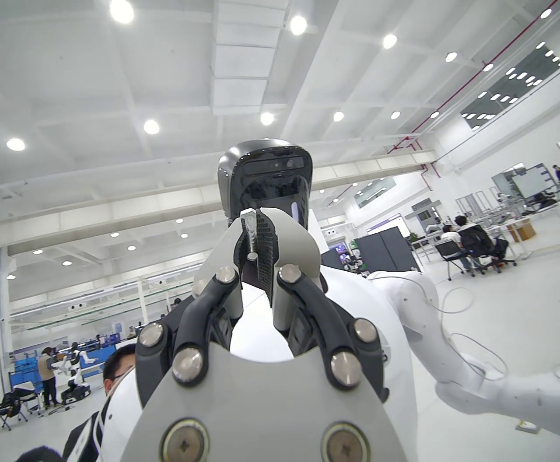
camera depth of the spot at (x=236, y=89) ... 3.61 m
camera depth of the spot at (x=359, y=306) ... 0.30 m
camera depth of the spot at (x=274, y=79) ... 3.78 m
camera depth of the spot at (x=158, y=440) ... 0.04 m
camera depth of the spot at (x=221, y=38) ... 2.85 m
